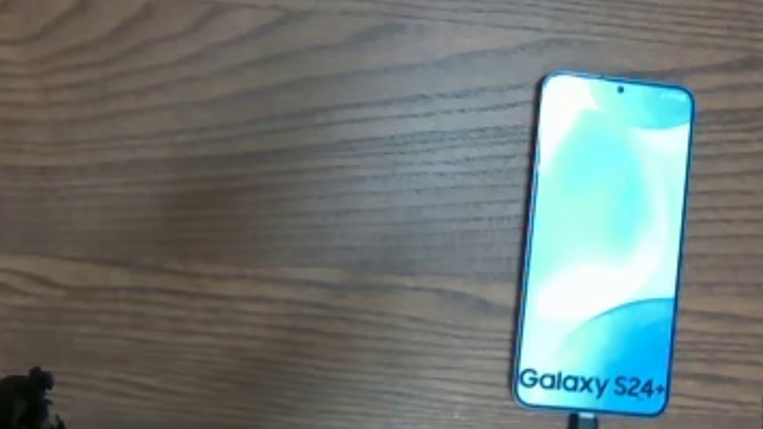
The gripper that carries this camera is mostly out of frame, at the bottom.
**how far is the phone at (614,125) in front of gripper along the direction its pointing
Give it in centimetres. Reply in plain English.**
Along the tool axis, the phone at (614,125) sits beyond the tool tip by 23.4 centimetres.

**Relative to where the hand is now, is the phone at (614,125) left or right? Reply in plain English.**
Compared with the jaws, the phone at (614,125) is off to the right.

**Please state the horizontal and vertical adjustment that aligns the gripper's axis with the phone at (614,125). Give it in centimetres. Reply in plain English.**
To center the phone at (614,125) on the tool axis, the gripper moves 10.8 centimetres to the right and 5.3 centimetres down.

